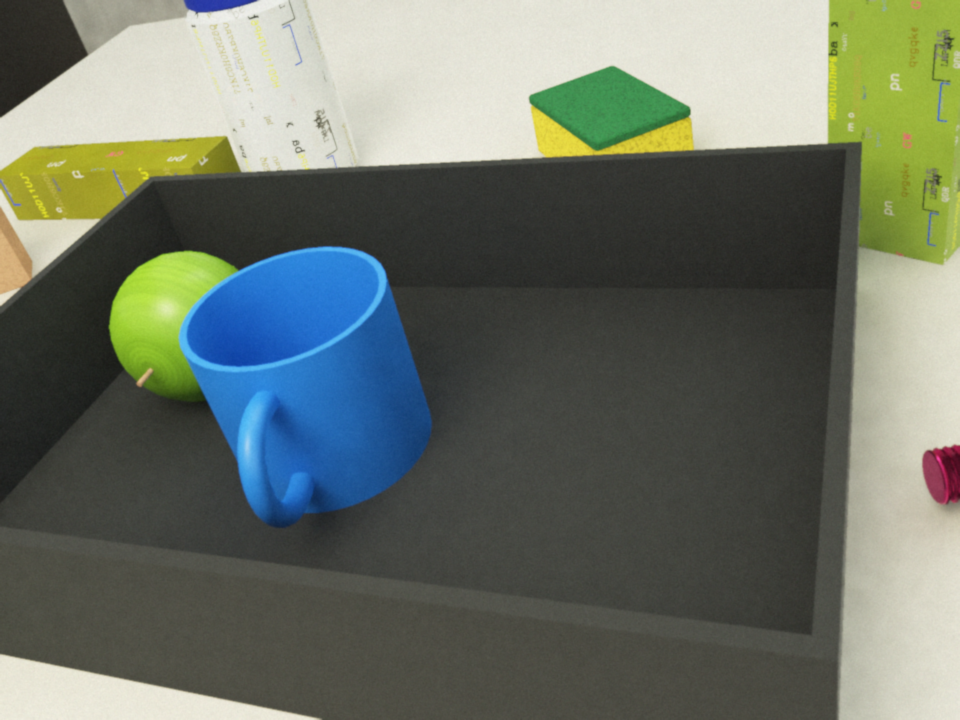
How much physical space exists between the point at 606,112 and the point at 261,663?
1.265 feet

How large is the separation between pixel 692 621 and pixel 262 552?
0.209 meters

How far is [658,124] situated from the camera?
54.4 cm

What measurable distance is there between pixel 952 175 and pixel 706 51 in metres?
0.334

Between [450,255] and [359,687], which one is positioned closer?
[359,687]

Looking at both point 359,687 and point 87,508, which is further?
point 87,508

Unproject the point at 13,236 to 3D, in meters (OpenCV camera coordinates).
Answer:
(-0.317, -0.084, 0.642)

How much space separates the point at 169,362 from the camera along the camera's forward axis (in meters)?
0.438

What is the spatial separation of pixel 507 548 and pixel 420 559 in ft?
0.112

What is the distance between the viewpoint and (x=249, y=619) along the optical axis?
29.2cm

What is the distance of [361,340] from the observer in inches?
14.36

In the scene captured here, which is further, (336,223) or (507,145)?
(507,145)

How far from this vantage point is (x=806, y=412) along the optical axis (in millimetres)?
384

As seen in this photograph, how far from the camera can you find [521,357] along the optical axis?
0.454 m

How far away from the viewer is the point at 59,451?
47.3cm

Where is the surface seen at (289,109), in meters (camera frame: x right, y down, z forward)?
(-0.123, -0.162, 0.613)

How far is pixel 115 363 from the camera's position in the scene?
0.515 metres
